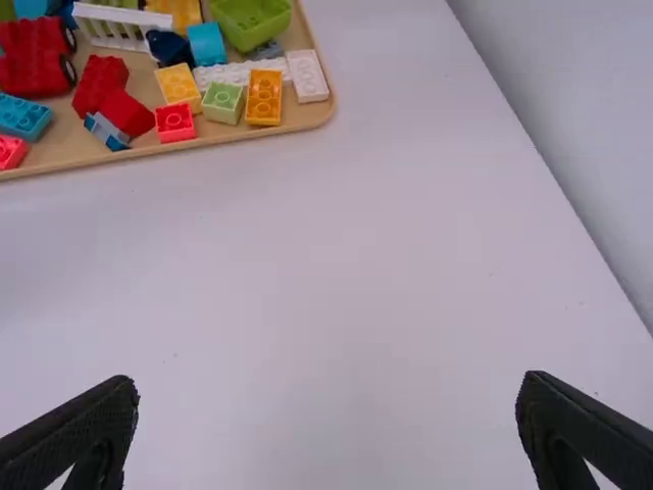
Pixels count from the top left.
From the gripper's fingertips, which is farther away: the yellow block at (x=176, y=79) or the green box at (x=250, y=22)? the green box
Please identify whether the wheel at (x=68, y=70) or the orange-yellow block at (x=266, y=82) is farther from the gripper's fingertips. the wheel
